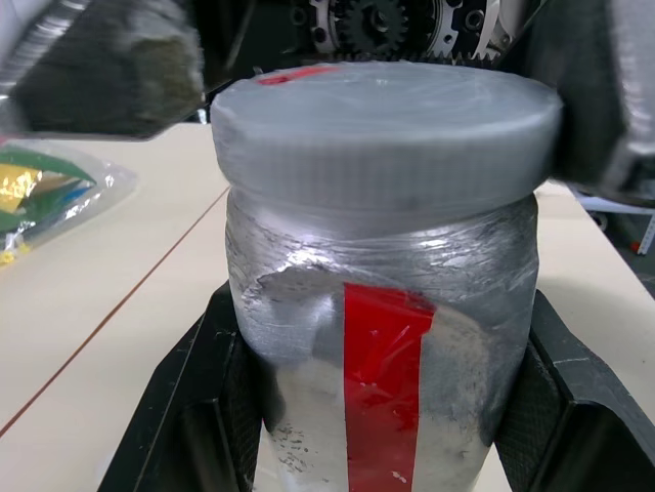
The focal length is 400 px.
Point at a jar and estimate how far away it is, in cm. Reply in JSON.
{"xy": [384, 338], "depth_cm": 5.6}
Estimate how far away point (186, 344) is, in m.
0.07
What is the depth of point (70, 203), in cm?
33.0
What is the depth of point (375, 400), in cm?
6.1
